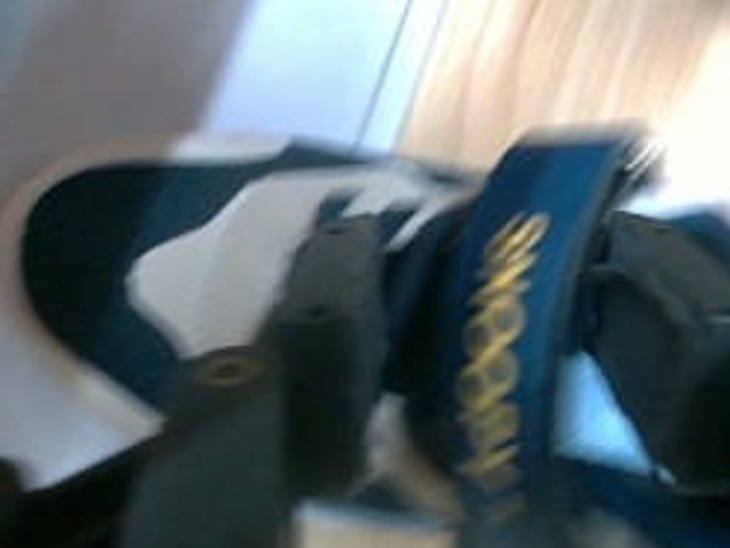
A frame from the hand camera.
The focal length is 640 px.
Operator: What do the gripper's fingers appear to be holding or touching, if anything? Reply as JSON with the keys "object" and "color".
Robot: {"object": "strap or tongue with gold lettering", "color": "blue"}
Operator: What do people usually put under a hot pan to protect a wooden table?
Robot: a trivet
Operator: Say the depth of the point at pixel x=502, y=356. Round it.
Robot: 9 cm
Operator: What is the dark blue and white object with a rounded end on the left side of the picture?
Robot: a shoe
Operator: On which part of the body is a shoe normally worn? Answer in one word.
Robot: Foot
